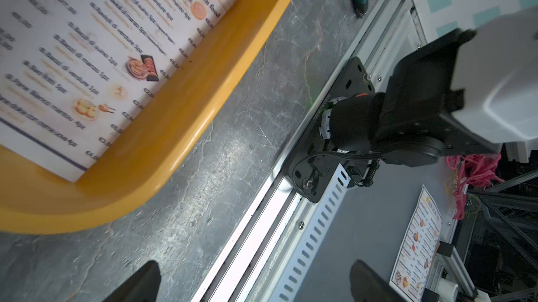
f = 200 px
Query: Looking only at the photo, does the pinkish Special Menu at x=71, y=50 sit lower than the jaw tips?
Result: no
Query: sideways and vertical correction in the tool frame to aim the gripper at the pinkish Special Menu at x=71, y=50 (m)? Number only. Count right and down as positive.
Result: (-0.124, -0.086)
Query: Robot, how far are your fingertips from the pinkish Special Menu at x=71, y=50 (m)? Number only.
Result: 0.177
